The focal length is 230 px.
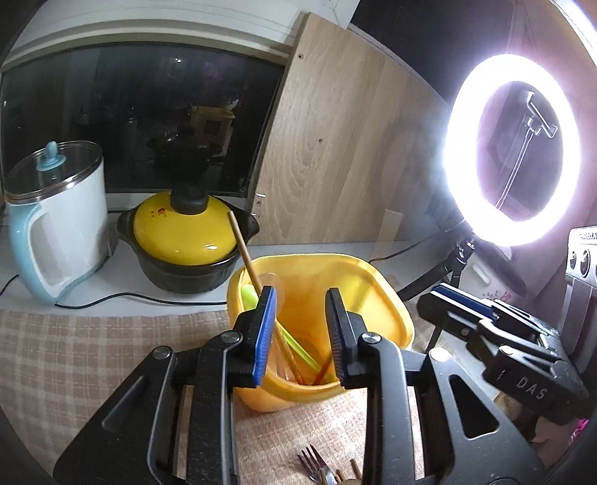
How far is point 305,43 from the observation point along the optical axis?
0.251 metres

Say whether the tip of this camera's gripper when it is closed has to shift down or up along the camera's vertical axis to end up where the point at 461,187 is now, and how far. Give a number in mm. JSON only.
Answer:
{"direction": "up", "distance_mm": 90}

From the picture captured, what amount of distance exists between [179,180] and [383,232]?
51.1 centimetres

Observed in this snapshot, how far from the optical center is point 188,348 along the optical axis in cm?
22.0

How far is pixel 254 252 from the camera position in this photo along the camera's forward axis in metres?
0.400

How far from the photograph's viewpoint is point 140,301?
0.237 m

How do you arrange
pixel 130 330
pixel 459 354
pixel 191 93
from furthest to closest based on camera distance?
pixel 459 354, pixel 191 93, pixel 130 330

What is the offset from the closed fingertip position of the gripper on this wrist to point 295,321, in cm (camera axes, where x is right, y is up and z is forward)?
(-0.4, -6.1, 11.6)

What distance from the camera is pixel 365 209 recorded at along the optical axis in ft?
1.653

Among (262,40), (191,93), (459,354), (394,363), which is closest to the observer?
(394,363)

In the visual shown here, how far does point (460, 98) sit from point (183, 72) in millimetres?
397

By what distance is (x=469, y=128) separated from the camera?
17.6 cm

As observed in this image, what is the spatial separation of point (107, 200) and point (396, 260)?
2.215 feet

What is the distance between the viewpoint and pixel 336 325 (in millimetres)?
88

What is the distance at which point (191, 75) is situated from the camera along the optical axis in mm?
284

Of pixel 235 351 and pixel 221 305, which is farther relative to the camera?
pixel 221 305

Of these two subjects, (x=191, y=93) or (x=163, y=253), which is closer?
(x=163, y=253)

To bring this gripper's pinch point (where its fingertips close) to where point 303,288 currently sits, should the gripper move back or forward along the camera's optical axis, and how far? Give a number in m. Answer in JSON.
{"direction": "forward", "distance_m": 0.090}

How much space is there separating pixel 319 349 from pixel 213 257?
0.173m

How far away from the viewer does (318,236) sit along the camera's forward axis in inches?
18.96

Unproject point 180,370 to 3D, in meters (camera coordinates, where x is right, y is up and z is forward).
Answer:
(-0.040, -0.046, 0.061)

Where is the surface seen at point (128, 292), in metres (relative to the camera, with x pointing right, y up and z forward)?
(-0.227, -0.075, 0.237)

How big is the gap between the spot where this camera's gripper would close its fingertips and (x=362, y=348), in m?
0.062

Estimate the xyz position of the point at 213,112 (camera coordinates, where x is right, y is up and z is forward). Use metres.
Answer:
(-0.153, 0.222, 0.350)

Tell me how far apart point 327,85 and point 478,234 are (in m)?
0.313

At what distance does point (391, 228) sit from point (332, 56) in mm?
461

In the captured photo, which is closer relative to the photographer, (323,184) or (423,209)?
(323,184)
